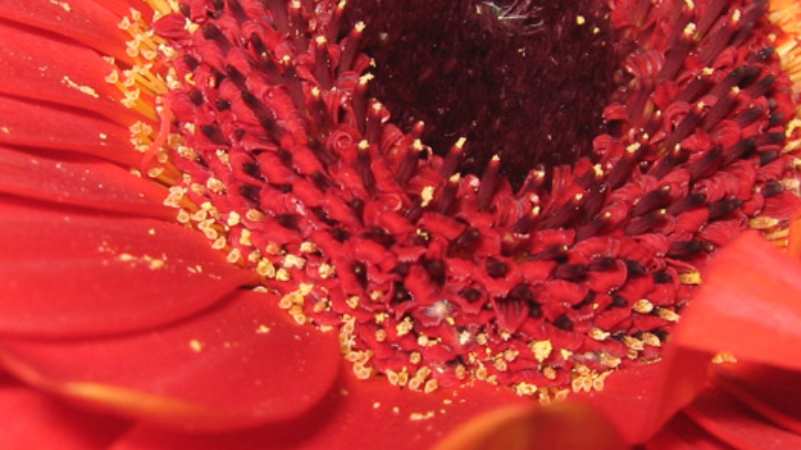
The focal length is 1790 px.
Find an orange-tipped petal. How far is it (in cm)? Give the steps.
Position in the image: (189, 368)
Edge pixels: (9, 371), (342, 363)
Size in pixels = √((342 − 9)² + (371 − 363)²) = 333 px
Real size ≈ 1.7 cm
Depth = focal length × real size ÷ size in pixels = 1790 × 1.7 ÷ 333 = 9.1 cm
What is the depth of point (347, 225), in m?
0.119
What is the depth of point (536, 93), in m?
0.132
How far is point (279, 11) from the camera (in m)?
0.132
